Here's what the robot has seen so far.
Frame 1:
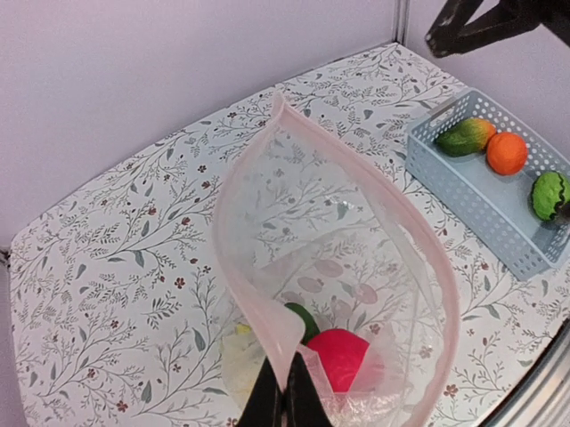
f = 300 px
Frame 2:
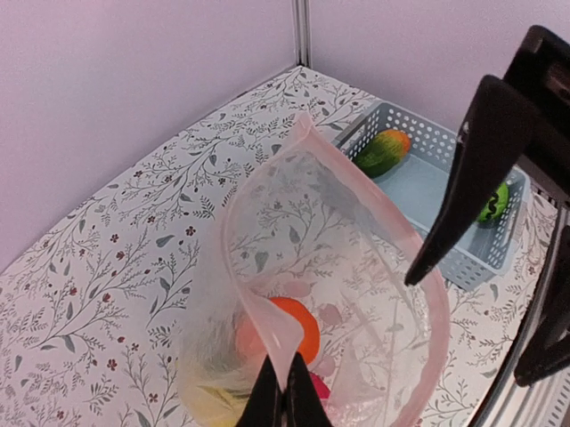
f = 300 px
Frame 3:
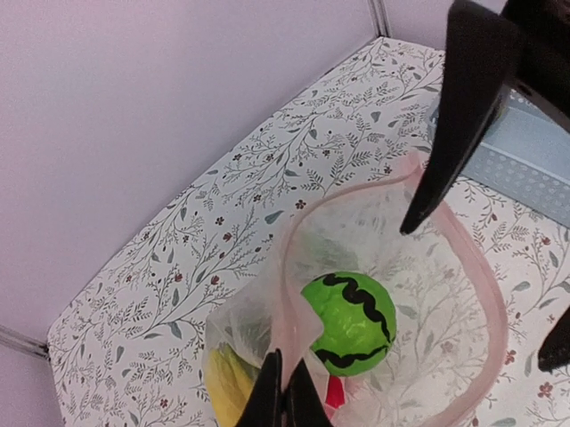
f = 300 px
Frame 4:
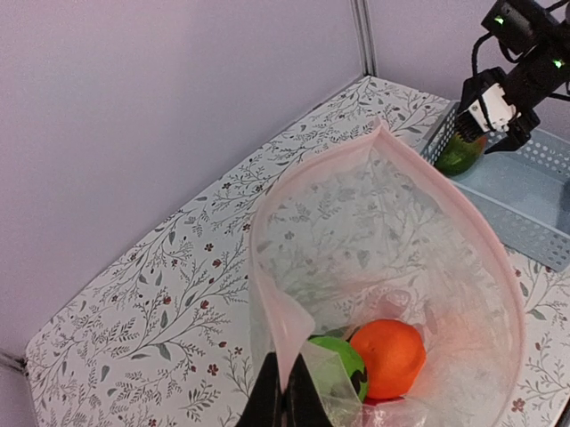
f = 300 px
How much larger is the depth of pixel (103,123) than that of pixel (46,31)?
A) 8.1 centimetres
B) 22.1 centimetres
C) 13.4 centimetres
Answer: C
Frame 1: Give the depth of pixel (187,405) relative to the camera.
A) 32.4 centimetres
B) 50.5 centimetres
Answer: A
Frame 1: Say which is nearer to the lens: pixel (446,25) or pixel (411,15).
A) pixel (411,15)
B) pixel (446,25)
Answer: B
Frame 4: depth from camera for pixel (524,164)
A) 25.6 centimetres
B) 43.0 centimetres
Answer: B
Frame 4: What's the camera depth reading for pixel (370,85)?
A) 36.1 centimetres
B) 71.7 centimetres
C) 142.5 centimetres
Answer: B
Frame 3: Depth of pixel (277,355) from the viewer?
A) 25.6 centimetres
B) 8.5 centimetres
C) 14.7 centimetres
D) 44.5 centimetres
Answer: B
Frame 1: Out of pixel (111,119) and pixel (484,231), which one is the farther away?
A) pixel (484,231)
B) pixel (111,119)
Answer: B
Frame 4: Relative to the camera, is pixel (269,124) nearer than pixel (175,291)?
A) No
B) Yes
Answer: A
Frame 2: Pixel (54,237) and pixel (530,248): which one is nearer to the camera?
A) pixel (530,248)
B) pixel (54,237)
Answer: A
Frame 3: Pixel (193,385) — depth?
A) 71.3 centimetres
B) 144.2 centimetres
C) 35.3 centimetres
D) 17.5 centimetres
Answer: C
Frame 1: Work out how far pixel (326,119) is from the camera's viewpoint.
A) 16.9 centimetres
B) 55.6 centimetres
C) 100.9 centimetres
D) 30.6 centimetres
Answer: B
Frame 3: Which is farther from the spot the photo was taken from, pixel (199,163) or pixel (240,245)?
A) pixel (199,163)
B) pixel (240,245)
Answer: A
